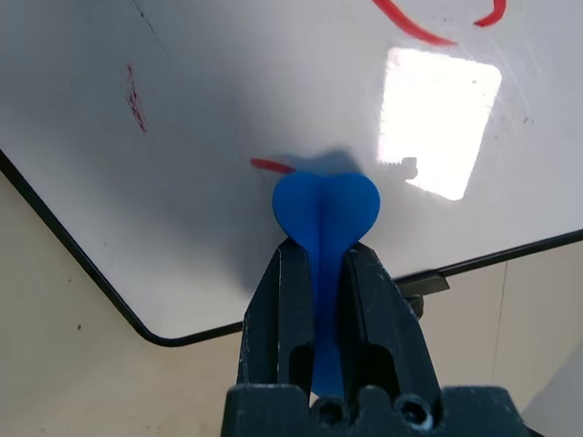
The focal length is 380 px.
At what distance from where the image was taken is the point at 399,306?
0.288 ft

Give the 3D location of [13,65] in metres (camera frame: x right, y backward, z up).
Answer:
(-0.081, -0.109, 0.045)

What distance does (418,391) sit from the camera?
68 mm

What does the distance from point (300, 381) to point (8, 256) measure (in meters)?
0.108

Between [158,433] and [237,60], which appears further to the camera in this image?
[158,433]

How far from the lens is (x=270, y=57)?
115 mm

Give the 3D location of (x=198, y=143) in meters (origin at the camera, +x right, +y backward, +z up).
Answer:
(-0.031, -0.125, 0.025)

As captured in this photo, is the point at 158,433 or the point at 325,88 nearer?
the point at 325,88

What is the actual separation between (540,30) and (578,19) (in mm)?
10

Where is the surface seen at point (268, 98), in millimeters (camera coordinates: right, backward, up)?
(-7, -120, 38)

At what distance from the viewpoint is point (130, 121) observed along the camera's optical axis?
12.0 cm

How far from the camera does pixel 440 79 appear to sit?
4.64 inches

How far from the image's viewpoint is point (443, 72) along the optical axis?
117 millimetres

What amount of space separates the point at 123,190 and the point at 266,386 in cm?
9.6

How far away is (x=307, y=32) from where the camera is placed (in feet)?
0.369

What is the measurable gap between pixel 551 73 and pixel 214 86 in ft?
0.345

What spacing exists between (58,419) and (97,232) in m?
0.073

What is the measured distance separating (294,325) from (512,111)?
0.102 meters

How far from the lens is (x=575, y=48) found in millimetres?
113

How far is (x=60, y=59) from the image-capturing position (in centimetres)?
11.0
